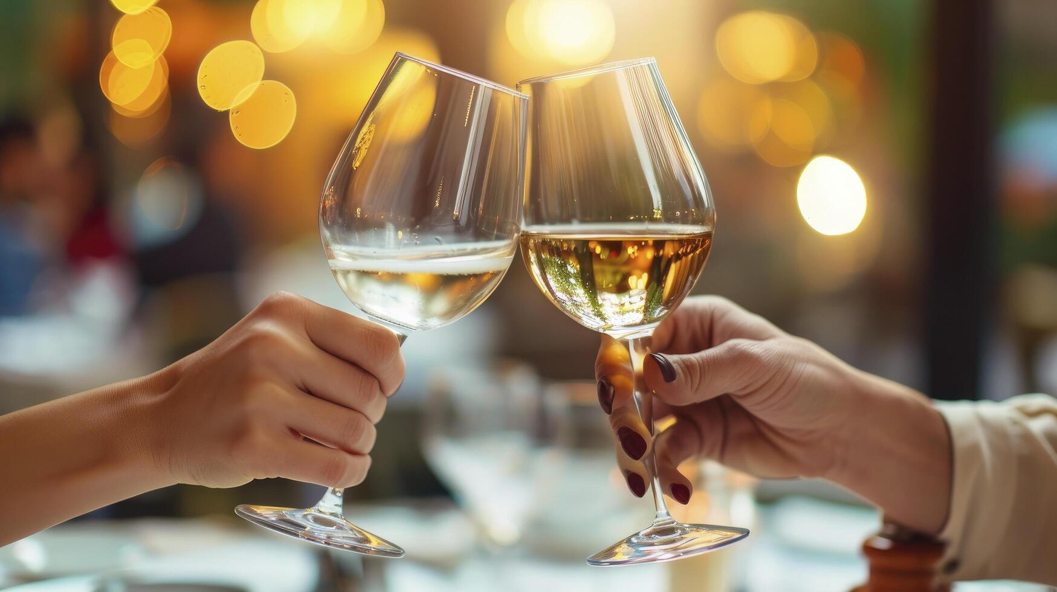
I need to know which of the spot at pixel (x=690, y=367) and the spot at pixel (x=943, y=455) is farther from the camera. The spot at pixel (x=943, y=455).
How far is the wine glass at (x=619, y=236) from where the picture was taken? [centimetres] 56 cm.
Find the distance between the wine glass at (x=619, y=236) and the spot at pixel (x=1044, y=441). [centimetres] 31 cm.
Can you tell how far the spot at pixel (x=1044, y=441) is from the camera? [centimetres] 72 cm.
